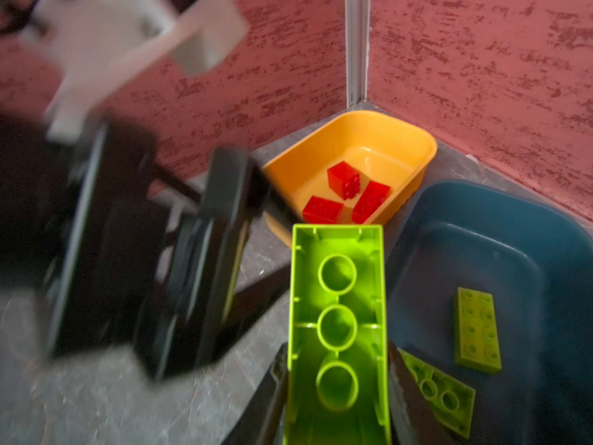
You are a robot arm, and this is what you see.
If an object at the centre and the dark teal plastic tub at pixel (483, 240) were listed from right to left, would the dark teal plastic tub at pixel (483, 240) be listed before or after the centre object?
Before.
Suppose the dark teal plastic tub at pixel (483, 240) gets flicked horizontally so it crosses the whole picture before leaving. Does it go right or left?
Left.
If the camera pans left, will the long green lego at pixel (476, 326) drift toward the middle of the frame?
No.
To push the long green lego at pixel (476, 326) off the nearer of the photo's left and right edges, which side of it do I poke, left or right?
Left.
